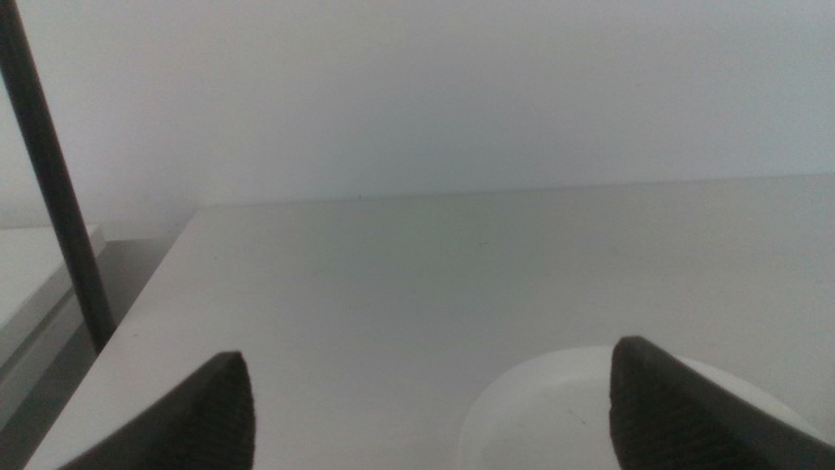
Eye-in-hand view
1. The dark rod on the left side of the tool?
yes
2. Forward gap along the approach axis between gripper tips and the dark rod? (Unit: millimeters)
271
